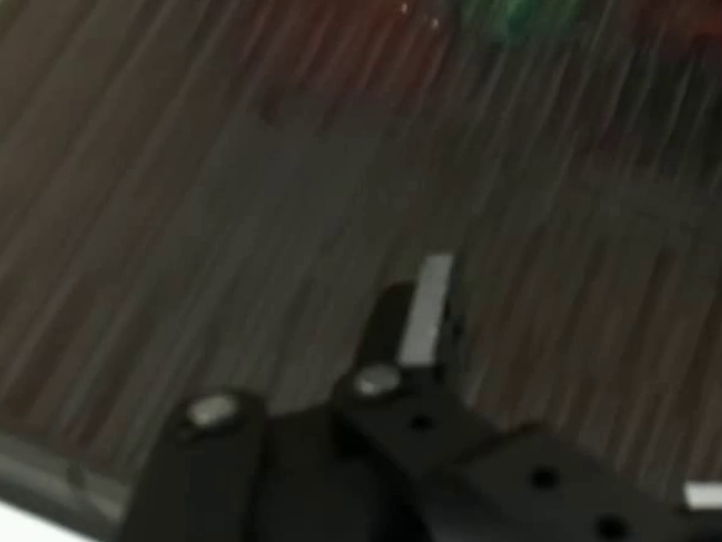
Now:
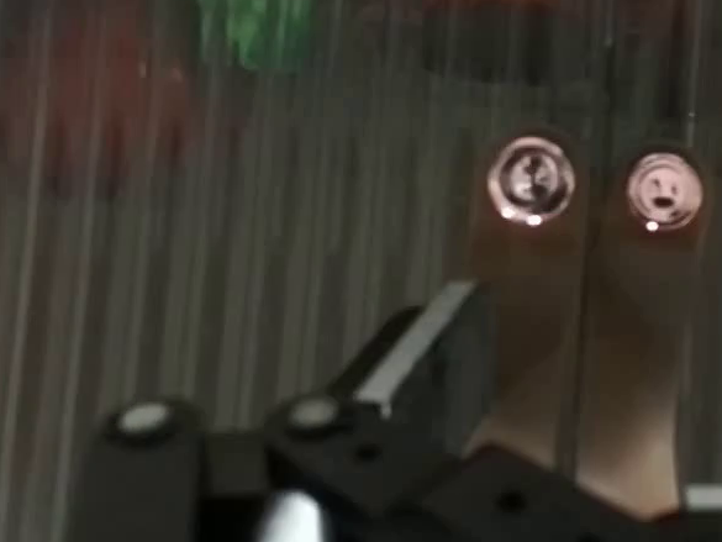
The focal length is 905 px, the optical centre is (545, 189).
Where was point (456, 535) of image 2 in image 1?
on the gripper
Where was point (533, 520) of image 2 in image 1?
on the gripper
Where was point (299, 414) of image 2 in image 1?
on the gripper
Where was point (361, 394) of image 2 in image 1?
on the gripper
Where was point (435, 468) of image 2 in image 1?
on the gripper
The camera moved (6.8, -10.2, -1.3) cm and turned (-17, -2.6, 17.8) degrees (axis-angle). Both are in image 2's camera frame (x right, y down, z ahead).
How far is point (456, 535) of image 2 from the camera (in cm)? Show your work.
In image 1: it moves with the camera, so can't triangulate
Estimated depth ~ 9.5 cm
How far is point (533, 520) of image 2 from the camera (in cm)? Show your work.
In image 1: it moves with the camera, so can't triangulate
Estimated depth ~ 8.6 cm
